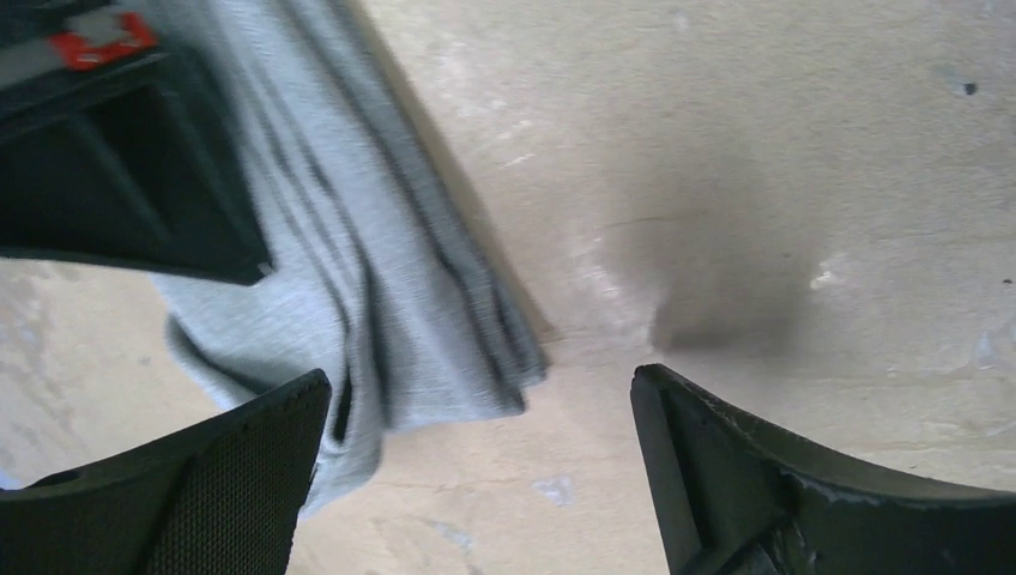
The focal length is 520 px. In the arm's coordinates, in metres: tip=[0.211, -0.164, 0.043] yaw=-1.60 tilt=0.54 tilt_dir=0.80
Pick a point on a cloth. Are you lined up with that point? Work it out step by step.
Cloth: at (382, 306)
Going straight down, the gripper lands at: (530, 327)
Offset right in the image ≈ -0.052 m
Offset up in the image ≈ 0.001 m
Image right, in the arm's axes = (cos(yaw), sin(yaw)) = (cos(-1.60), sin(-1.60)) = (-0.029, -1.000)
Image up, in the arm's axes = (-sin(yaw), cos(yaw)) = (1.000, -0.029)
Move = offset right · image right + offset up · image up = -0.052 · (-0.029, -1.000) + 0.001 · (1.000, -0.029) = (0.003, 0.052) m
New position = tip + move = (0.211, -0.164) + (0.003, 0.052) = (0.214, -0.112) m
Distance to move = √(0.003² + 0.052²) = 0.052 m
Lined up (within 0.02 m)? 0.052 ≥ 0.02, so no
